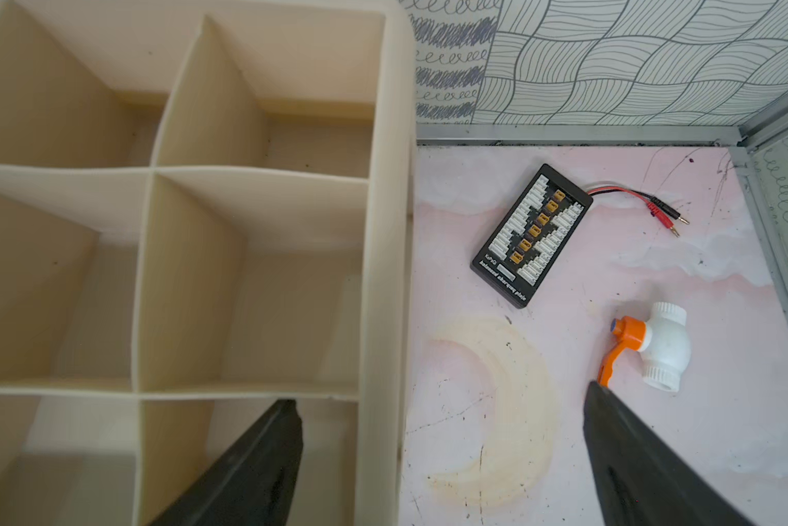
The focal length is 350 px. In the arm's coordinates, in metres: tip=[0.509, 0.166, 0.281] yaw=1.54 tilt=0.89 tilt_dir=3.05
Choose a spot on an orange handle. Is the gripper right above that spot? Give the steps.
Orange handle: at (630, 332)
Where the gripper would land: (420, 392)
Gap right in the picture ≈ 0.203 m
Gap up in the picture ≈ 0.051 m
Picture right, in the arm's axes = (cos(yaw), sin(yaw)) = (cos(1.54), sin(1.54)) = (0.031, 1.000)
Picture up, in the arm's axes = (-sin(yaw), cos(yaw)) = (-1.000, 0.031)
Move = gap right · picture right + gap up · picture up = 0.203 · (0.031, 1.000) + 0.051 · (-1.000, 0.031) = (-0.045, 0.205) m
Target = tip + move = (0.509, 0.166) + (-0.045, 0.205) = (0.464, 0.371) m
Length of the move = √((-0.045)² + 0.205²) = 0.210 m
Lined up (within 0.02 m)? 0.210 ≥ 0.02, so no
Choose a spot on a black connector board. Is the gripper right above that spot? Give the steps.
Black connector board: at (531, 236)
Where the gripper would land: (420, 392)
Gap right in the picture ≈ 0.113 m
Gap up in the picture ≈ 0.143 m
Picture right, in the arm's axes = (cos(yaw), sin(yaw)) = (cos(1.54), sin(1.54)) = (0.031, 1.000)
Picture up, in the arm's axes = (-sin(yaw), cos(yaw)) = (-1.000, 0.031)
Move = gap right · picture right + gap up · picture up = 0.113 · (0.031, 1.000) + 0.143 · (-1.000, 0.031) = (-0.139, 0.117) m
Target = tip + move = (0.509, 0.166) + (-0.139, 0.117) = (0.370, 0.283) m
Length of the move = √((-0.139)² + 0.117²) = 0.182 m
Lined up (within 0.02 m)? 0.182 ≥ 0.02, so no
